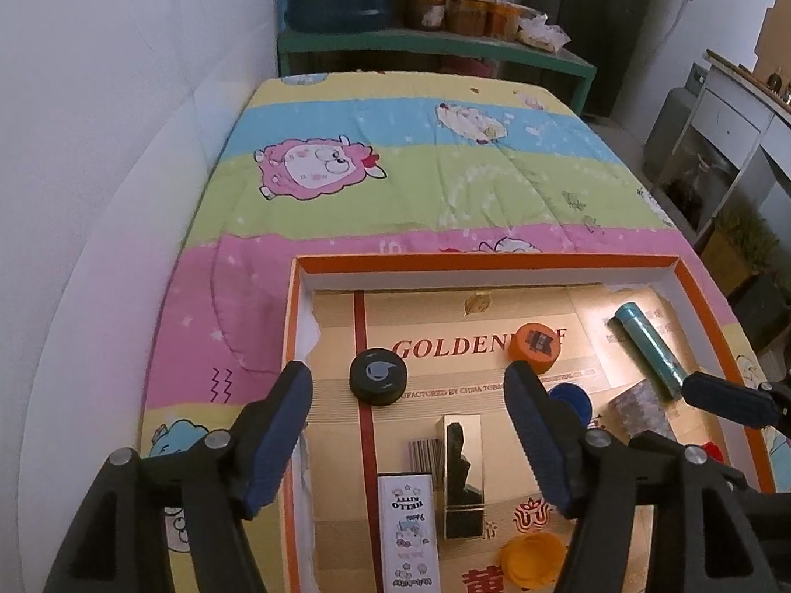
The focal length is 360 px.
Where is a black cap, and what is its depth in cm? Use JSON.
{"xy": [376, 376], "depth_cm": 17.4}
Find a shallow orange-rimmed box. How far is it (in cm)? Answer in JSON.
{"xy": [473, 262], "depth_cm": 21.8}
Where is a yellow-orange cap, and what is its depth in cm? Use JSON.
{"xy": [531, 560], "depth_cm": 12.2}
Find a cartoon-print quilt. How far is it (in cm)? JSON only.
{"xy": [443, 168], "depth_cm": 33.0}
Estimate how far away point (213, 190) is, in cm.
28.5
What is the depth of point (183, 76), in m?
0.232
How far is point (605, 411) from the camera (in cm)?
18.1
